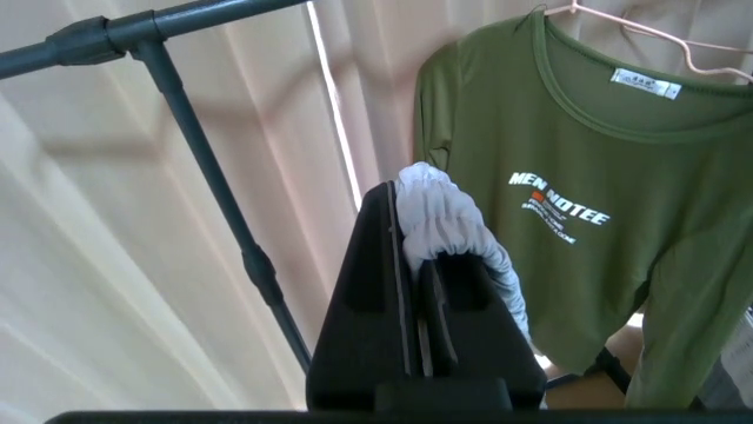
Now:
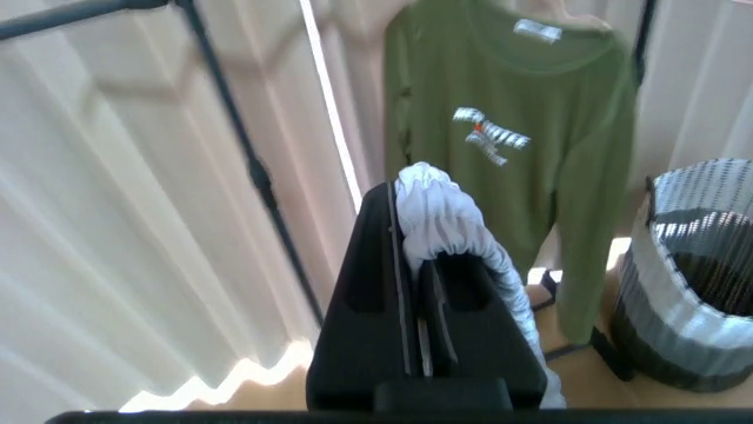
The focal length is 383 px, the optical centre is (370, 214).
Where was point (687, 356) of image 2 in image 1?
out of view
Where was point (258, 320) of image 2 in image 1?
[259, 393]
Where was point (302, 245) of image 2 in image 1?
[311, 315]
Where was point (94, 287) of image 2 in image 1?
[61, 372]
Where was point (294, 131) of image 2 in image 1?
[301, 190]
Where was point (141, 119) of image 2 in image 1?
[110, 181]
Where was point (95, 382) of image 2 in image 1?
out of view
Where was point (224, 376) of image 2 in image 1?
out of view
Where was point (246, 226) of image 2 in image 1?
[244, 296]
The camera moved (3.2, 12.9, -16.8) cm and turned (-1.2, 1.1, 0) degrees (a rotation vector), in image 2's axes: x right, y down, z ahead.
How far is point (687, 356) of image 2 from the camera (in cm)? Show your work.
Same point in image 1: out of view, so can't triangulate
Estimated depth ≈ 88.3 cm
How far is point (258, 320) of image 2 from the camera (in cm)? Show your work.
Same point in image 1: (259, 393)
Lens distortion: small
With the camera's turn undone = (259, 393) rotated by (1.2, -1.1, 0) degrees = (252, 384)
Disparity in y = 384 − 320 = 64 px
Pixels from centre = 384 − 214 = 170 px
Depth = (focal length × move down − pixels from centre × move ahead) ÷ disparity = (383 × 12.9 − 170 × (-16.8)) ÷ 64 = (4940.7 − (-2856)) ÷ 64 = 7796.7 ÷ 64 = 121.8 cm
